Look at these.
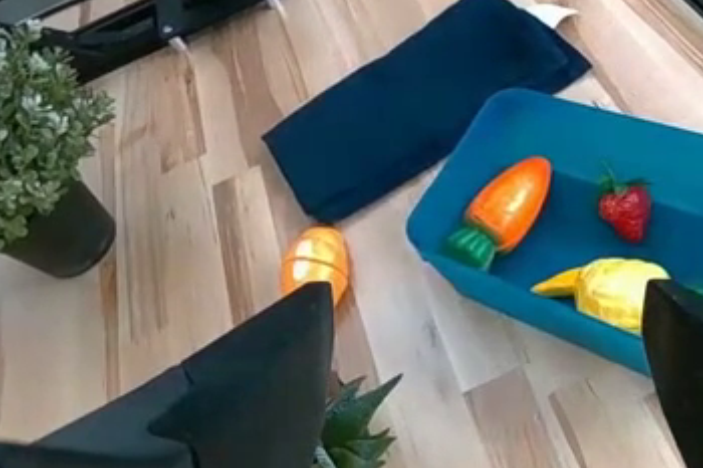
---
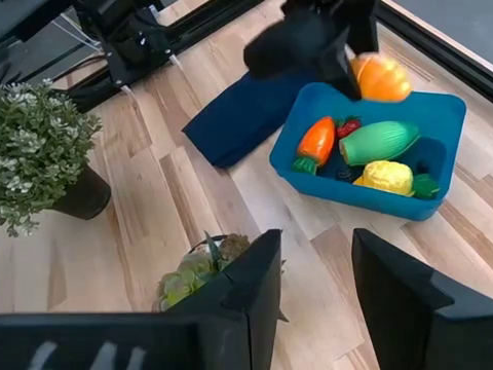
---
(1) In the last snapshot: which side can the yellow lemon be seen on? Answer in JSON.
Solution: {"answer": "right"}
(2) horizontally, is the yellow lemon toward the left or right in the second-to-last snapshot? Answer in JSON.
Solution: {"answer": "right"}
